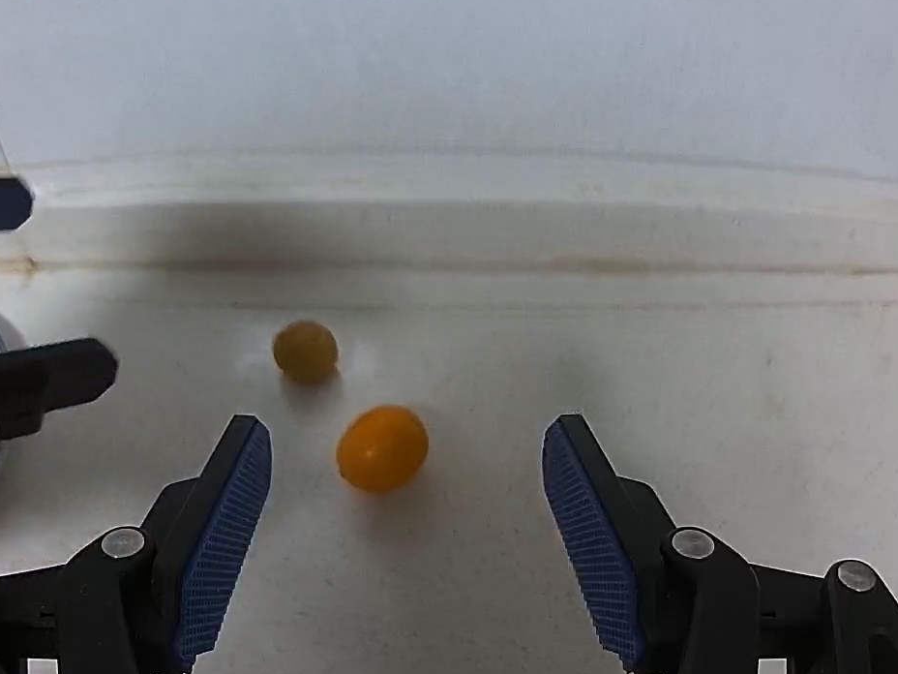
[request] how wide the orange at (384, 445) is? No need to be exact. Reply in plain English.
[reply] A gripper closing on the orange at (384, 445) needs an opening of about 3 centimetres.
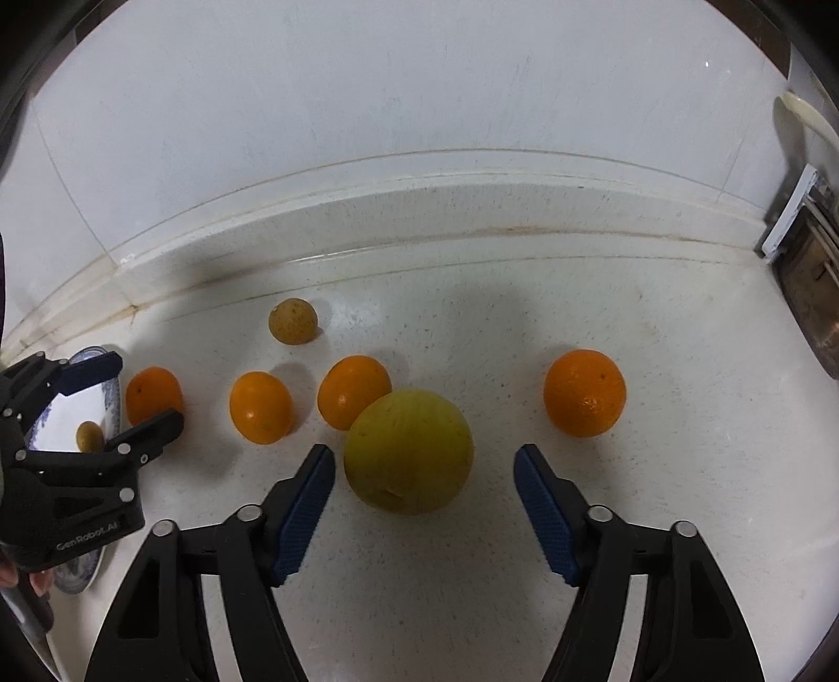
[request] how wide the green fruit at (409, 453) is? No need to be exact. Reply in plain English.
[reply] A gripper closing on the green fruit at (409, 453) needs an opening of about 4 centimetres.
